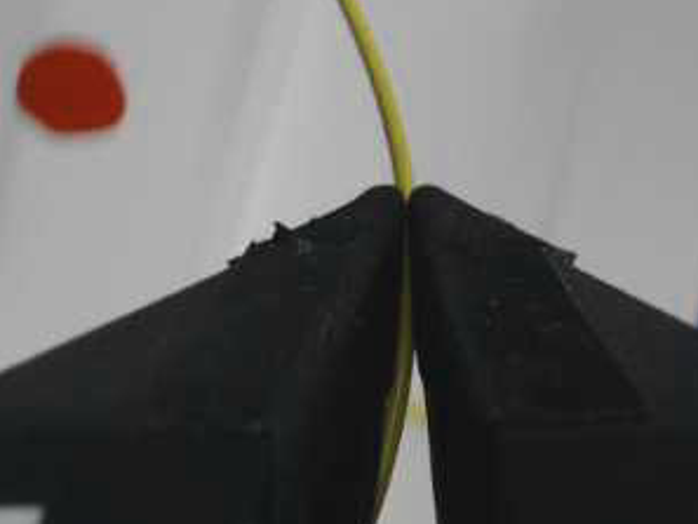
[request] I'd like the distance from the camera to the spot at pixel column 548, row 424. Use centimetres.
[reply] 8.1 centimetres
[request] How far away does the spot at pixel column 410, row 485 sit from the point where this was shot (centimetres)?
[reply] 27.3 centimetres
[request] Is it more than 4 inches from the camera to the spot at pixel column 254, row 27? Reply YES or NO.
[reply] YES
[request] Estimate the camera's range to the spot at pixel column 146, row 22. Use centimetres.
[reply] 22.7 centimetres
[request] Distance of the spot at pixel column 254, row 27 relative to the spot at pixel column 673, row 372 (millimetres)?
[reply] 149 millimetres
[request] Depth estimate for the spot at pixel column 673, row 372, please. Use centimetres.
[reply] 9.0 centimetres
